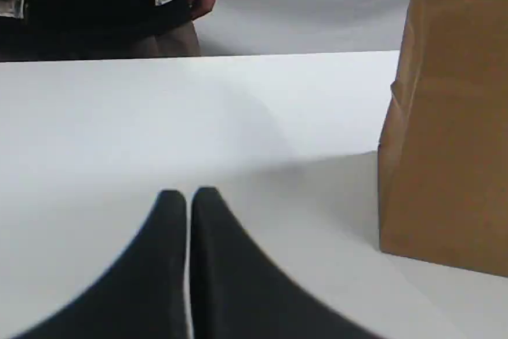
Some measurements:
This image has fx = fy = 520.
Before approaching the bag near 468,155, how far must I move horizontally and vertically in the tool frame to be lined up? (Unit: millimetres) Right: 183 millimetres and down: 77 millimetres.
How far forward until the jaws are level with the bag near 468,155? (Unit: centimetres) 19.7 centimetres.
